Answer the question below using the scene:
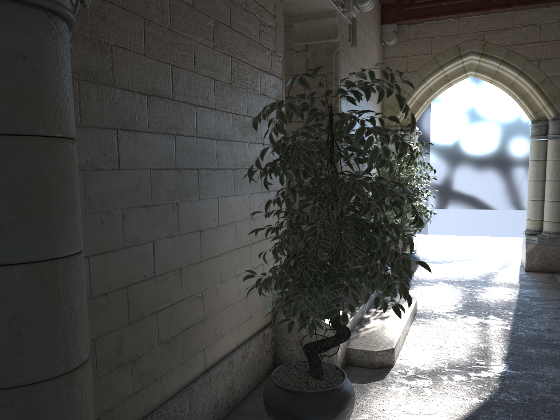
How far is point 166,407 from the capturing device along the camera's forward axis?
193 cm

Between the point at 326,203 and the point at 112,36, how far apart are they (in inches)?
36.0

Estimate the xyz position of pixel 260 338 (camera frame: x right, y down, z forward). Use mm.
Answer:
(-114, 602, 2761)

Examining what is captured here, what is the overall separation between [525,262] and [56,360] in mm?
5749

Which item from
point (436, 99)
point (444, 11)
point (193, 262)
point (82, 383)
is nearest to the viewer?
point (82, 383)

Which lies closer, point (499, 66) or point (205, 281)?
point (205, 281)

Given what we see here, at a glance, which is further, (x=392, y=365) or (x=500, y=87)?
(x=500, y=87)

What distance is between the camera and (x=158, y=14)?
71.9 inches

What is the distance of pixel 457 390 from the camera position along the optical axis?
8.74ft

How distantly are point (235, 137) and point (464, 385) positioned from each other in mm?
1862

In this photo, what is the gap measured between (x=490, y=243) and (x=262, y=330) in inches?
242

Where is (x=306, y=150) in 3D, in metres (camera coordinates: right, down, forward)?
(0.11, -0.33, 1.94)

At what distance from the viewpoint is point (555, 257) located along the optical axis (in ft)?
18.1

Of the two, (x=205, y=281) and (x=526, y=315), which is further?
(x=526, y=315)

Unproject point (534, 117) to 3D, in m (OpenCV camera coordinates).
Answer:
(2.94, -1.33, 5.61)

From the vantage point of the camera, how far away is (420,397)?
2.59 meters

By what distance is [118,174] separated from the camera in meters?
1.65

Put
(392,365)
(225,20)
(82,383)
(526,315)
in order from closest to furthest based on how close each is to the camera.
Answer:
(82,383)
(225,20)
(392,365)
(526,315)

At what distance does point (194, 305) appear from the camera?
7.01 feet

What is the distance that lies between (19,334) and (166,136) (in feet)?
3.79

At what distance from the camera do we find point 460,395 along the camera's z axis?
8.56 ft

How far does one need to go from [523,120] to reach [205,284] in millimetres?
6578

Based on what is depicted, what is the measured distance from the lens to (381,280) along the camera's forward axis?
6.20 ft
